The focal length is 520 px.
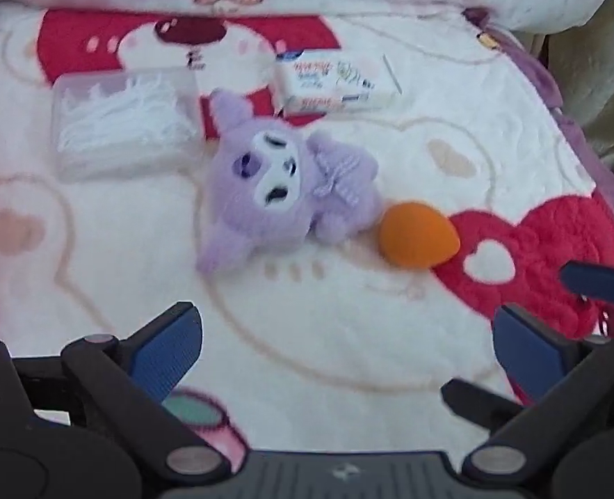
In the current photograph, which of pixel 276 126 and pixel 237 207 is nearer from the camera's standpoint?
pixel 237 207

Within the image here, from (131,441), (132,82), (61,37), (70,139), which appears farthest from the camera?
(61,37)

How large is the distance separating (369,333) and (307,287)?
44mm

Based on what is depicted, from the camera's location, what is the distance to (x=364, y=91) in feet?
1.13

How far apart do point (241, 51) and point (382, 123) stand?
0.12m

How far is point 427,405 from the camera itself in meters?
0.28

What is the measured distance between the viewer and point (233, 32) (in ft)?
1.19

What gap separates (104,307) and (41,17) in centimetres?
22.7

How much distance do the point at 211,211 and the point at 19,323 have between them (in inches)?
4.90

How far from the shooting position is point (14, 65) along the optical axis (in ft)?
0.98

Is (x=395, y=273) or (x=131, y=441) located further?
(x=395, y=273)

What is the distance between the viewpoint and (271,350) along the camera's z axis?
0.893ft

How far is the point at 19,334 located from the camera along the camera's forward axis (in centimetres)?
24.1

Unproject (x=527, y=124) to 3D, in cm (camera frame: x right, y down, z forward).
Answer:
(18.2, -10.0, 39.3)

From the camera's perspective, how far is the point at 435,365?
0.946 feet

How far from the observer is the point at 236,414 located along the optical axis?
25.3cm

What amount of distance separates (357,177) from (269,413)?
5.54 inches

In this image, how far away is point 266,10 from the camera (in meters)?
0.37

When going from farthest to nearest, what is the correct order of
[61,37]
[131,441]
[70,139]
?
1. [61,37]
2. [70,139]
3. [131,441]

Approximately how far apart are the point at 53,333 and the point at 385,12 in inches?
14.15

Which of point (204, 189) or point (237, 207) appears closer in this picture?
point (237, 207)

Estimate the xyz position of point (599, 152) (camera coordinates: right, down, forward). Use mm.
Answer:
(449, -141, 697)

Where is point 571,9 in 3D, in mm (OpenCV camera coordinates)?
(291, -259, 474)
